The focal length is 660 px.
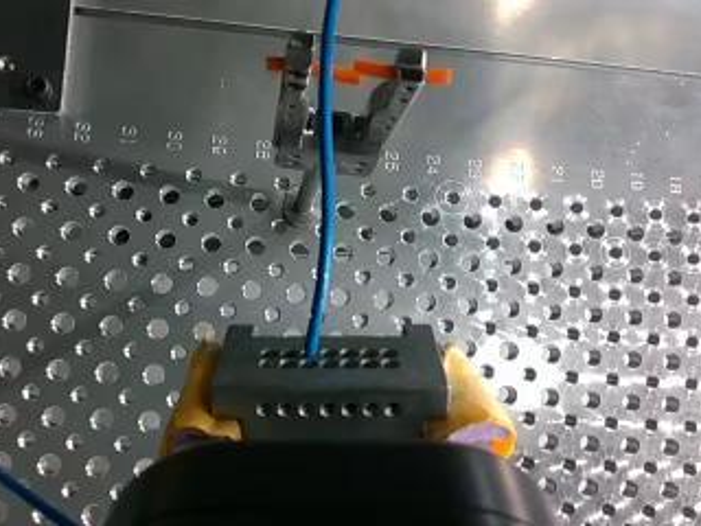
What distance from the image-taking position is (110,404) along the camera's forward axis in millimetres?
279

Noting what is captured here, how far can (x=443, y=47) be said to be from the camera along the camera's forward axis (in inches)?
12.62

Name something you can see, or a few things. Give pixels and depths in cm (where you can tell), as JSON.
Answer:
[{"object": "dark grey connector", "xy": [329, 380], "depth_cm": 11.6}, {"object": "blue cable", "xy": [327, 220]}]

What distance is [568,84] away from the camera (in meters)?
0.33

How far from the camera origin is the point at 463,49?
322 millimetres

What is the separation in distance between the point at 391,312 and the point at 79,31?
7.42 inches

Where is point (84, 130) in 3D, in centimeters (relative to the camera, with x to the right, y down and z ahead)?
(-11.8, -5.9, 29.0)

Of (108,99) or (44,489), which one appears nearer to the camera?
(44,489)

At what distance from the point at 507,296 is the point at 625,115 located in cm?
10.8

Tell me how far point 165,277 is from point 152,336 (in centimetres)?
2.7

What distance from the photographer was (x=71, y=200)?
28.5 centimetres

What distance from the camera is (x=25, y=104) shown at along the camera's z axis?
0.924ft

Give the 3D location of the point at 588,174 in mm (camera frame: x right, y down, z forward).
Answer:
(114, -42, 325)

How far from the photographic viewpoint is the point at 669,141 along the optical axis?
333 millimetres

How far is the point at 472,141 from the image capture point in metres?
0.32

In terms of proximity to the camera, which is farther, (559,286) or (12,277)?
(559,286)

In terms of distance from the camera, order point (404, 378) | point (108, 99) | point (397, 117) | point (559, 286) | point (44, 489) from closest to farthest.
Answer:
point (404, 378) < point (397, 117) < point (44, 489) < point (108, 99) < point (559, 286)

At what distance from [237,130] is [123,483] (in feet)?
0.54
